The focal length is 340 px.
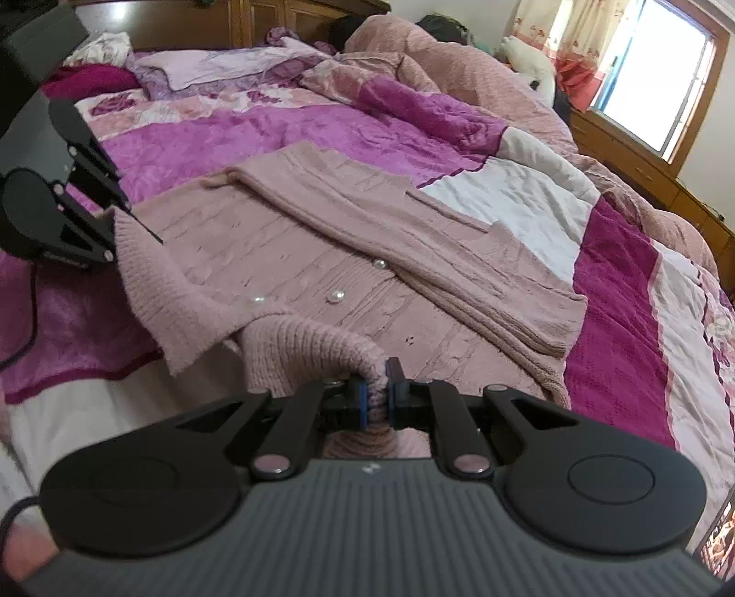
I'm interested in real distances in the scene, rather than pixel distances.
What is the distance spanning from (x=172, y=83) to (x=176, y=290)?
72.5 centimetres

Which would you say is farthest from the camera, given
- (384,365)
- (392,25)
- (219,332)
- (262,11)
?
(392,25)

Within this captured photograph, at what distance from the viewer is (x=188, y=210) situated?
0.32 metres

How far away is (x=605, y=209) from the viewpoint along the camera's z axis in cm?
64.3

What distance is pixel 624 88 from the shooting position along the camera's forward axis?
183.3cm

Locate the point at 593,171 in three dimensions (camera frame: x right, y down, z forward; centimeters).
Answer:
(57.5, -29.4, 72.1)

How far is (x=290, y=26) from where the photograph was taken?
3.981 feet

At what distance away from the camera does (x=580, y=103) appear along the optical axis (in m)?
1.89

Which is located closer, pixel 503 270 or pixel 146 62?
pixel 503 270

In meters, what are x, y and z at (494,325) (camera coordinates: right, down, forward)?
(0.110, 0.037, 0.294)

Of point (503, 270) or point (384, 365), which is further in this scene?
point (503, 270)

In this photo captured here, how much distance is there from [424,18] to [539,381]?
9.381 ft

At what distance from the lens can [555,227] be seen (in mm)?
592

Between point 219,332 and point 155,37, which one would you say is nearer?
point 219,332

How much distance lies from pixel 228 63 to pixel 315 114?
31.5cm

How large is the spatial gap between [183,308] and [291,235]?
0.19m

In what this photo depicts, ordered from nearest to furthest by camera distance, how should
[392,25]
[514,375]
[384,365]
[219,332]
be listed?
[384,365] → [219,332] → [514,375] → [392,25]

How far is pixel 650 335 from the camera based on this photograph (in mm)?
382

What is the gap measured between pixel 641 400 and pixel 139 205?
59.7 centimetres

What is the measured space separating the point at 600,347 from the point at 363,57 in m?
1.11

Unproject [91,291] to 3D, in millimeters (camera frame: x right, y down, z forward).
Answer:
(-238, 6, 217)

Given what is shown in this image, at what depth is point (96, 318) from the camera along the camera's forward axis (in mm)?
208

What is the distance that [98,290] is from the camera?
0.723 feet
